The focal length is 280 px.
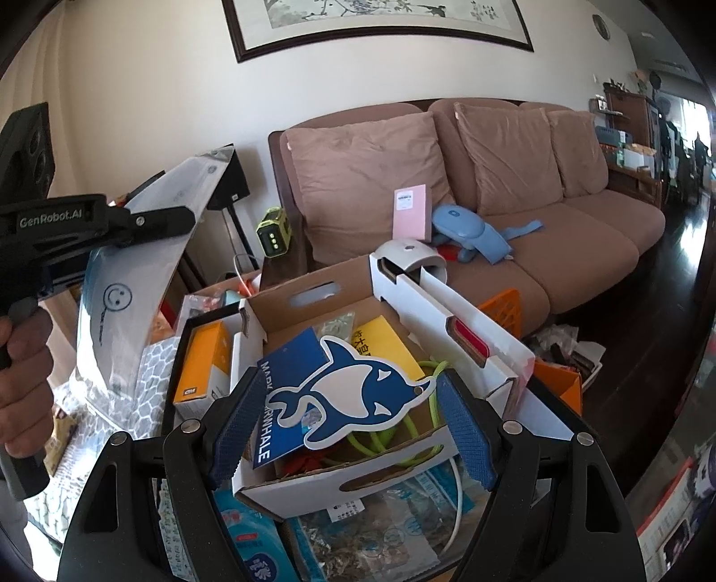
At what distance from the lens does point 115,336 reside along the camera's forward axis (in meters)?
0.098

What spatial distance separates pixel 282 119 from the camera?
95.8 cm

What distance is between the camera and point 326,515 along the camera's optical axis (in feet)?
0.492

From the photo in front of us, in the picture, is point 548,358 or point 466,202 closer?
point 548,358

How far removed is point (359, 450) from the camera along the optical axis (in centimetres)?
17.5

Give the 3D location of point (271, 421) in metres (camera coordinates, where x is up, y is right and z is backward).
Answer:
(-0.091, -0.059, -0.185)

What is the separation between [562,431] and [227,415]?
0.209m

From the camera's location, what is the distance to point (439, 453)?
0.154 metres

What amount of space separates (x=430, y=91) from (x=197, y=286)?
1.390m

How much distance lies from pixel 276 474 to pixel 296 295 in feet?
0.769

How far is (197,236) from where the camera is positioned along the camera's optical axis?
3.484 ft

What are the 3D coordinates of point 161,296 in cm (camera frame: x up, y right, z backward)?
(0.1, -10.1, -12.3)

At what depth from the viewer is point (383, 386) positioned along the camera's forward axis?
123mm

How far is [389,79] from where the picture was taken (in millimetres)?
947

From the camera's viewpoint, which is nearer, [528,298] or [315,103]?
[528,298]

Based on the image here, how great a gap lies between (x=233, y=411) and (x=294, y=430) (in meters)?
0.093

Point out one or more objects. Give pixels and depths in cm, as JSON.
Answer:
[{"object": "whale card", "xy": [353, 389], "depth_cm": 12.4}, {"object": "open cardboard box", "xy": [351, 296], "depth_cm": 37.5}]
